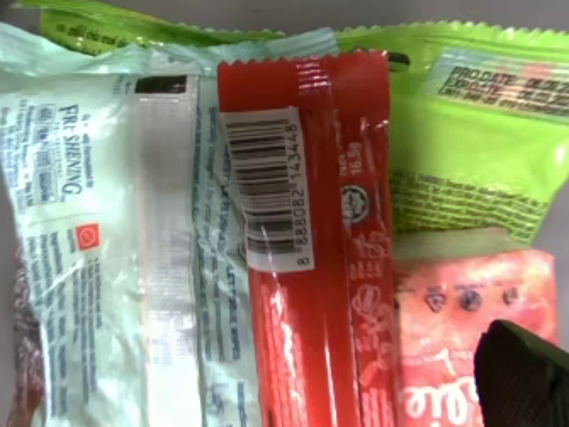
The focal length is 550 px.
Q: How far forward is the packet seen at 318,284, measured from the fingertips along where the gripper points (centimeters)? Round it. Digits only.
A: 2
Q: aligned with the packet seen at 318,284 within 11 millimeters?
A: No
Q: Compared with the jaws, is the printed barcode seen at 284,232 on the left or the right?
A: right
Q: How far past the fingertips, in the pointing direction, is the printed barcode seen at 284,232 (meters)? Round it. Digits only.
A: 0.02
